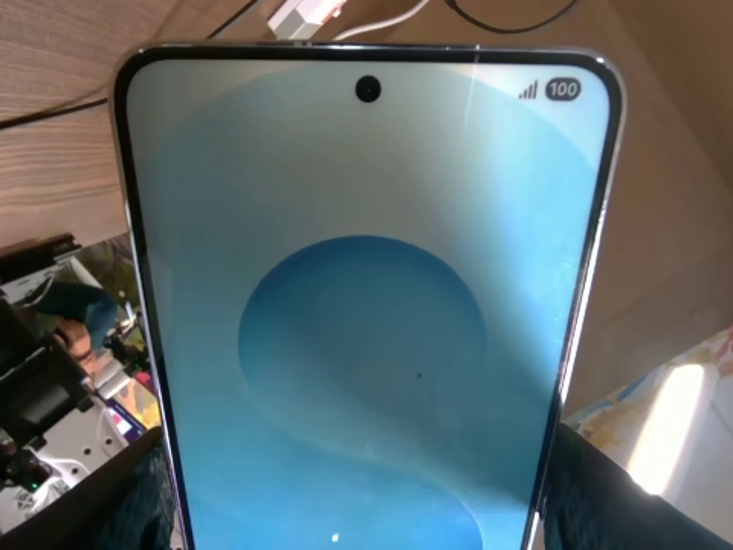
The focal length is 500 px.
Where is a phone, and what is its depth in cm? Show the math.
Location: (365, 182)
Endpoints: (142, 296), (585, 296)
Apparent span = 585 − 142 = 443 px
Real span ≈ 7.2 cm
Distance from the camera = focal length × real span ÷ apparent span = 500 × 7.2 ÷ 443 = 8.1 cm
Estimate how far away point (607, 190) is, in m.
0.075
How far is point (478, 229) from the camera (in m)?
0.077
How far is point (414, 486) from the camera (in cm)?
9.6
